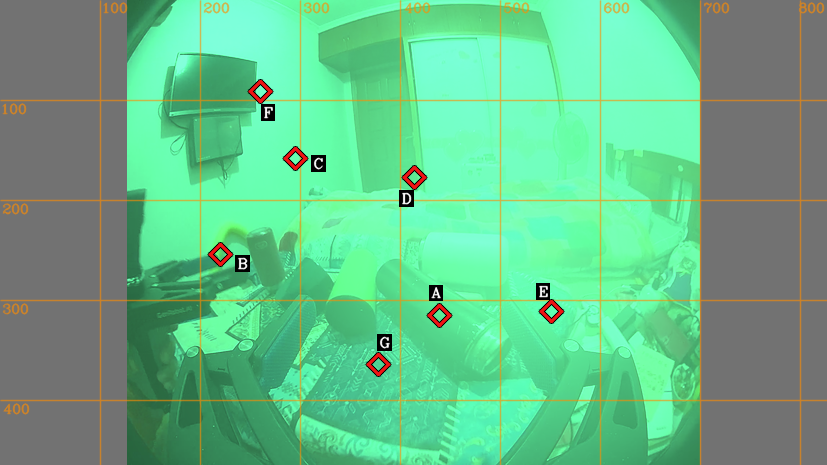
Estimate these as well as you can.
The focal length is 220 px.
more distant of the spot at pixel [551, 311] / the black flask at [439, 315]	spot at pixel [551, 311]
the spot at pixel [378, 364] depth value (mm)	218
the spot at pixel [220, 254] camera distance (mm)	983
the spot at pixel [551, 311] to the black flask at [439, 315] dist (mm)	263
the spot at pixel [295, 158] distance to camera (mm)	1727
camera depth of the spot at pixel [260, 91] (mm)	1157
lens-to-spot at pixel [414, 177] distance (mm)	2756
